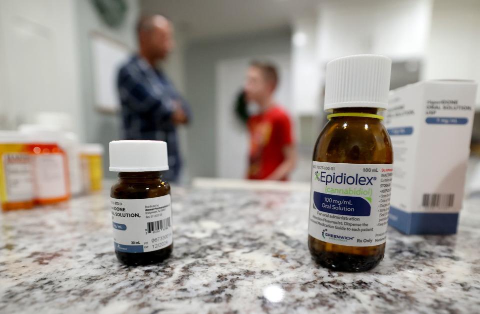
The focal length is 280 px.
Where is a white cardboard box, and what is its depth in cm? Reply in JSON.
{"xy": [429, 154], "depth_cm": 19.5}
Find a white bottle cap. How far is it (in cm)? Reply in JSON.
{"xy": [357, 82], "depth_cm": 14.6}
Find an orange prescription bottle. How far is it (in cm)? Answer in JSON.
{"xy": [49, 172], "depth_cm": 28.4}
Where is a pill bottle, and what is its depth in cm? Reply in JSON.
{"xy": [351, 167], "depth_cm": 14.4}
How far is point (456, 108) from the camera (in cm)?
19.1
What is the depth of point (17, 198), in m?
0.270
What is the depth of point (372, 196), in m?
0.145
